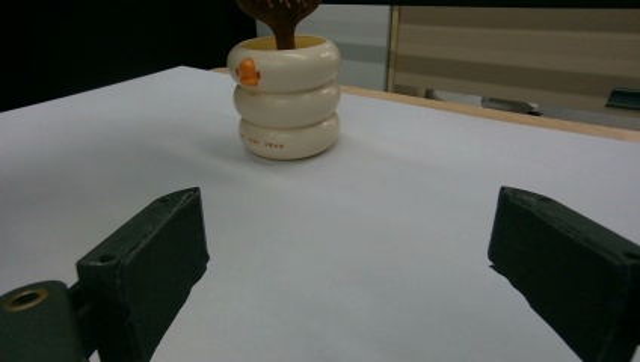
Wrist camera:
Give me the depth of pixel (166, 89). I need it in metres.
~0.526 m
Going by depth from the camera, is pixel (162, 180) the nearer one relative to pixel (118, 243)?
nope
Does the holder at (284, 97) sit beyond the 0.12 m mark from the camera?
yep
